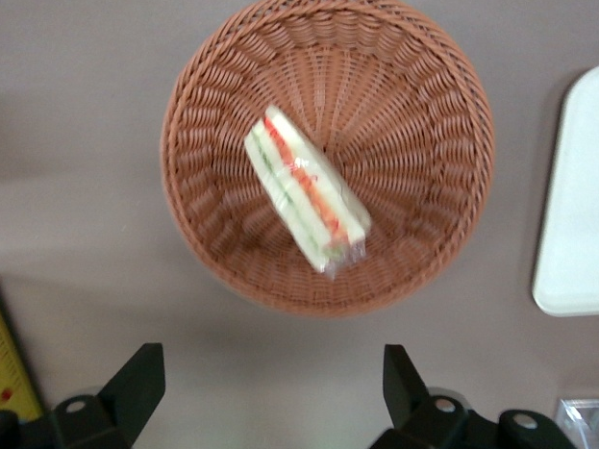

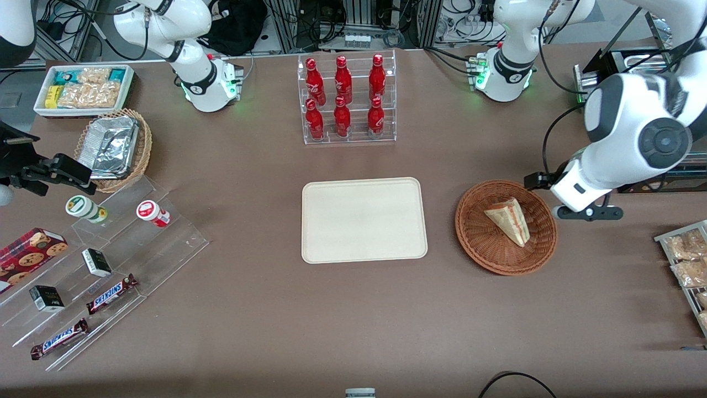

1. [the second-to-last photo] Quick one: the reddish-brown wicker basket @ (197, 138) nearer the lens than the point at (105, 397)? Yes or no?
No.
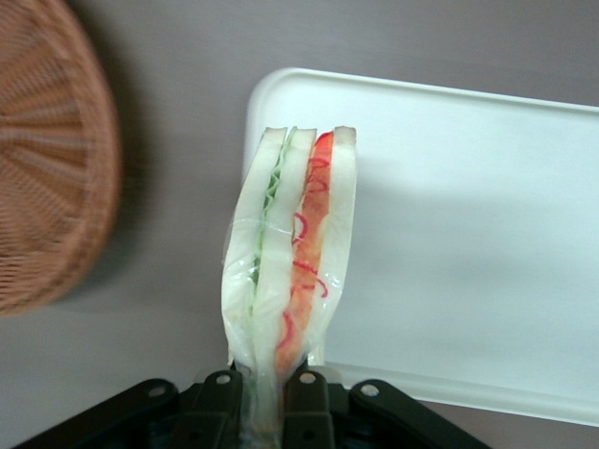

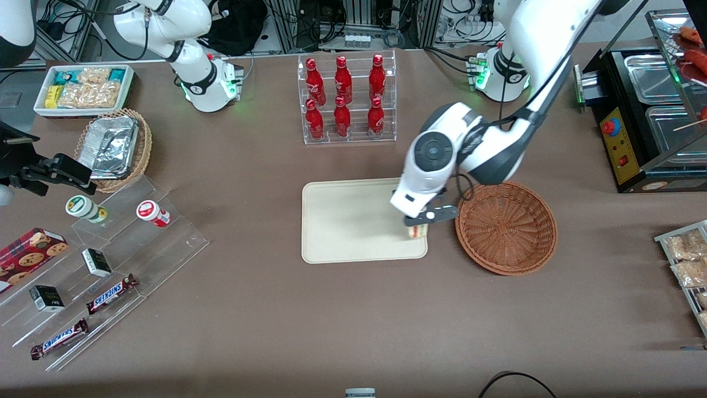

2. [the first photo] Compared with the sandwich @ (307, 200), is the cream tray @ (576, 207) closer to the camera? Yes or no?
No.
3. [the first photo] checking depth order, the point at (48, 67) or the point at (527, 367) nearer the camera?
point at (48, 67)
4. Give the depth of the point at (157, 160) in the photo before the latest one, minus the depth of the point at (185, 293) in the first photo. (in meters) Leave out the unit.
-0.138
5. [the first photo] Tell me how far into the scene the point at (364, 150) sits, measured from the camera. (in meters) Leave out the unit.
0.358
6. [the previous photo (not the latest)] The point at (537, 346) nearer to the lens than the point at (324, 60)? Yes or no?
No.
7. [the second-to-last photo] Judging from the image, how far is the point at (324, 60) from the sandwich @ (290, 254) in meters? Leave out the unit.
0.185
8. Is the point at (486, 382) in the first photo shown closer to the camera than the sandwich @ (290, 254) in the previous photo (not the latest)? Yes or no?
No.
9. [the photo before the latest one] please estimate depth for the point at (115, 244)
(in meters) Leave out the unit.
0.330
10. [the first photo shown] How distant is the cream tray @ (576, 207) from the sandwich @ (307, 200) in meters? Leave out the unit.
0.301
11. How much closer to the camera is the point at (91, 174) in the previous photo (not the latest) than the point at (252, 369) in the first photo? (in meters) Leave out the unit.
0.224
